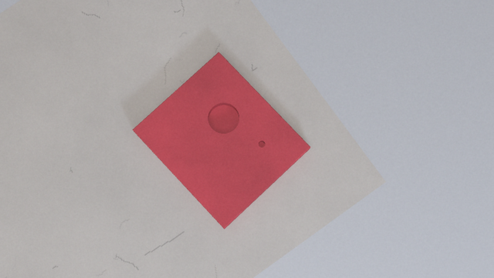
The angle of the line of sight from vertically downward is 10 deg.
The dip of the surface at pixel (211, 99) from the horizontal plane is 0 deg.
